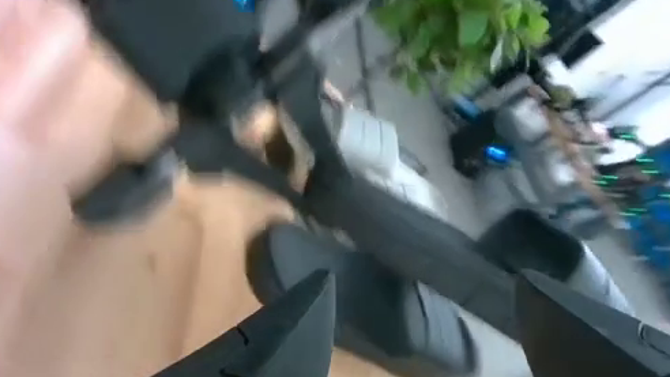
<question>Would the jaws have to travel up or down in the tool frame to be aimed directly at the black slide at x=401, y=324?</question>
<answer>Down</answer>
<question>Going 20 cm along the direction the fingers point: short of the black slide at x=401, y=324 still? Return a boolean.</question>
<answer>True</answer>
